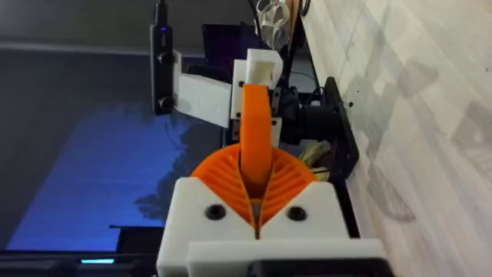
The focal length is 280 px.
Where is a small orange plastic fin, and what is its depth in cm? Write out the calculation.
Position in the image: (255, 162)
Opposite edges: (240, 141), (270, 141)
Apparent span = 270 - 240 = 30 px
True span ≈ 1.9 cm
Distance = focal length * true span / apparent span = 280 * 1.9 / 30 = 17.7 cm
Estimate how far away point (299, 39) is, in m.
1.433
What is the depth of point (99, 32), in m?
3.119
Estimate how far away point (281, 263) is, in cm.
10.5
